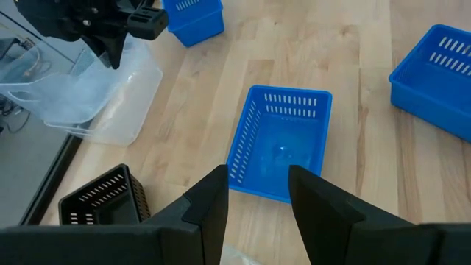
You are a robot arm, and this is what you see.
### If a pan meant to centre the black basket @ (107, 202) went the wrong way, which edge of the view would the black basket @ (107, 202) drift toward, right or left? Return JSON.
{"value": "left"}

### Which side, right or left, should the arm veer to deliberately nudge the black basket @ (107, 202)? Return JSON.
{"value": "left"}

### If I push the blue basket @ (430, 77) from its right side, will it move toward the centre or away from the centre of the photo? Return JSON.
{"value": "toward the centre"}

